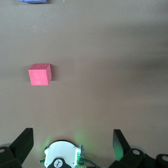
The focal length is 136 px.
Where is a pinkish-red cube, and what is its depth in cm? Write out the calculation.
Position in the image: (40, 75)
Opposite edges: (40, 63), (40, 85)
Apparent size = 85 - 63 = 22 px
True size ~ 8.0 cm
Distance = focal length * true size / apparent size = 136 * 8.0 / 22 = 49.5 cm
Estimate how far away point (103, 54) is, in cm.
48.1
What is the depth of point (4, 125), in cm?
63.1
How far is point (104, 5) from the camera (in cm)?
41.1
